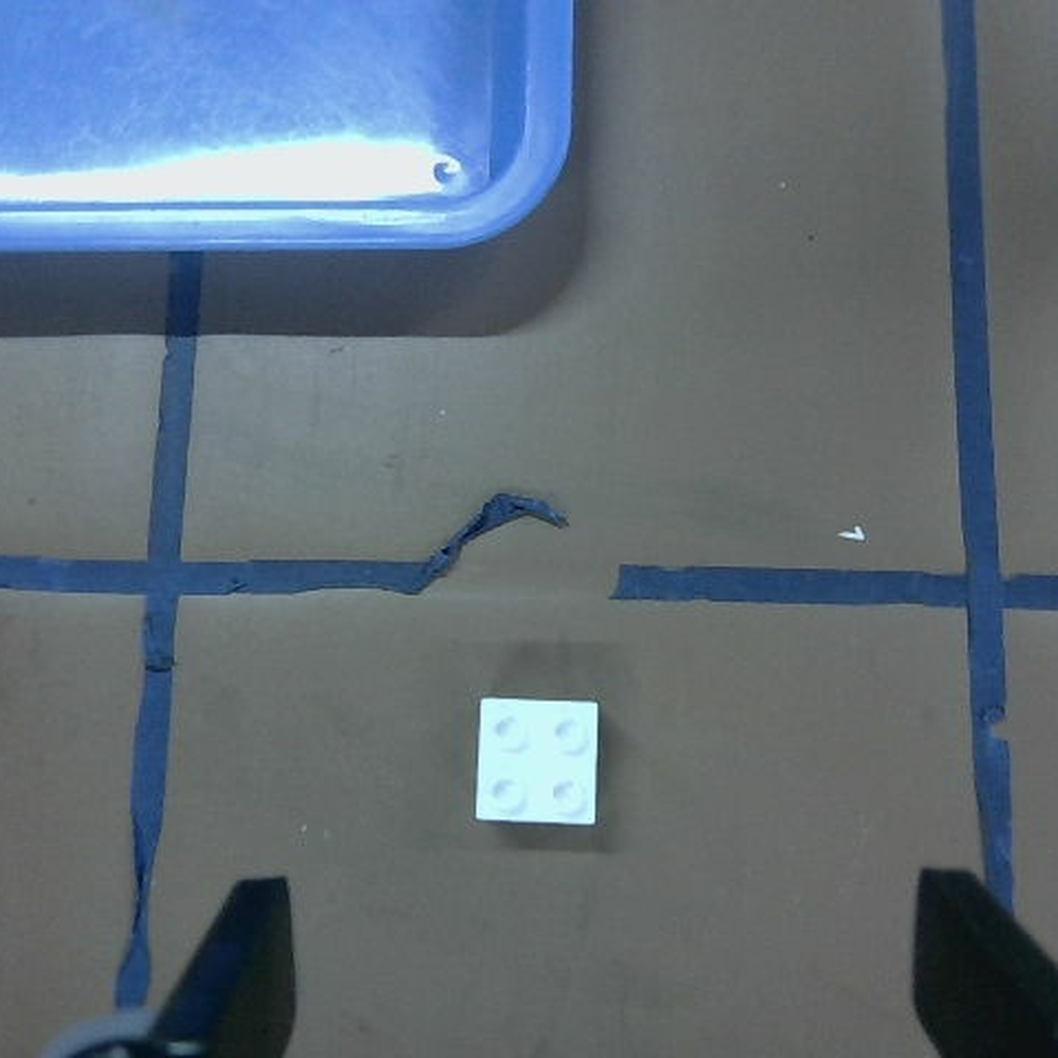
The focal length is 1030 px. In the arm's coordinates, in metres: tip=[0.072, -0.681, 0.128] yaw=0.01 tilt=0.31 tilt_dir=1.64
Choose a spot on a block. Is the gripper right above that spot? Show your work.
Block: at (534, 739)
Spot straight below the gripper: (580, 830)
Error right in the picture ≈ -0.012 m
Error up in the picture ≈ 0.024 m
Picture right, in the arm's axes = (cos(yaw), sin(yaw)) = (cos(0.01), sin(0.01)) = (1.000, 0.010)
Picture up, in the arm's axes = (-sin(yaw), cos(yaw)) = (-0.010, 1.000)
Move = error right × picture right + error up × picture up = -0.012 × (1.000, 0.010) + 0.024 × (-0.010, 1.000) = (-0.012, 0.024) m
Goal = tip + move = (0.072, -0.681) + (-0.012, 0.024) = (0.060, -0.657) m
Length of the move = √((-0.012)² + 0.024²) = 0.027 m
Lined up (within 0.02 m)? 0.027 ≥ 0.02, so no
